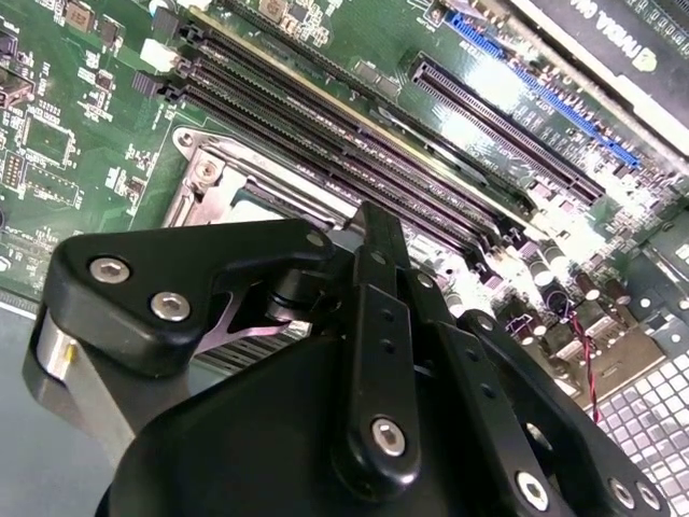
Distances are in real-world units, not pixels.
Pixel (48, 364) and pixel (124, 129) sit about 11.2 centimeters from each other.
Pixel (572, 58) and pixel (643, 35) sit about 1.2 centimeters from each other.
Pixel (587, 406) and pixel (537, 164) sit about 12.2 centimeters from each other.
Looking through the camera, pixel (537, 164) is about 15.9 centimeters away.
